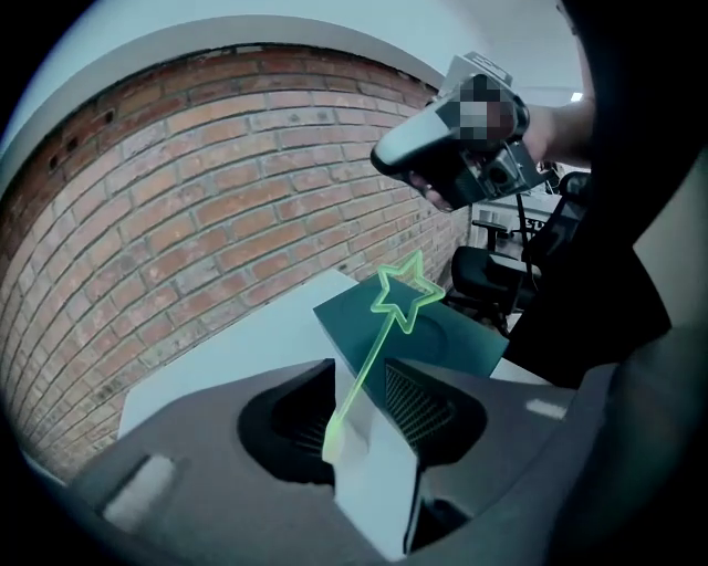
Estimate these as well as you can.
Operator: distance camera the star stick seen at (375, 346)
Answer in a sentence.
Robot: I'd estimate 19.3 centimetres.
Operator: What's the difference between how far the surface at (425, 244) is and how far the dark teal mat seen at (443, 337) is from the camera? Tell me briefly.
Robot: About 67.7 centimetres further away.
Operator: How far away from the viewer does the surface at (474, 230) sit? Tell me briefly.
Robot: Roughly 131.4 centimetres.
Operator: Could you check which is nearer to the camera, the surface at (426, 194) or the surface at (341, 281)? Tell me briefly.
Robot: the surface at (426, 194)
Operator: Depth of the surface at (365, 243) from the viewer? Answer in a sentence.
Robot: I'd estimate 59.6 centimetres.
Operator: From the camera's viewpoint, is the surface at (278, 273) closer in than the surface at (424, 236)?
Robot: Yes
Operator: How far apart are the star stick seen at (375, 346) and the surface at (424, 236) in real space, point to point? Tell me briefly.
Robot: Around 78.2 centimetres.
